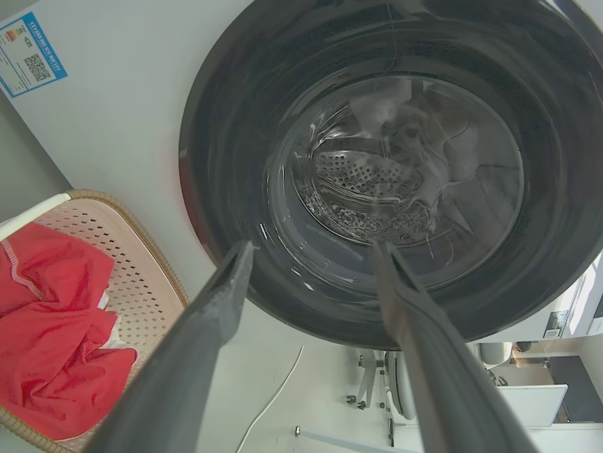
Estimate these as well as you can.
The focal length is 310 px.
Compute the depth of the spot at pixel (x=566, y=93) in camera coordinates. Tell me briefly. Somewhere near 25.0 centimetres.
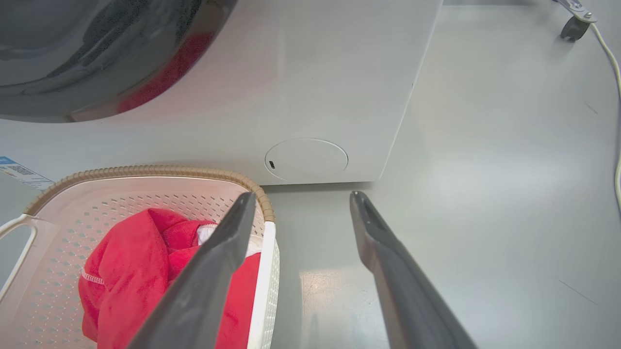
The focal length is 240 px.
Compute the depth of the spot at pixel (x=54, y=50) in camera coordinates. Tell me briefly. Somewhere near 16.6 centimetres.
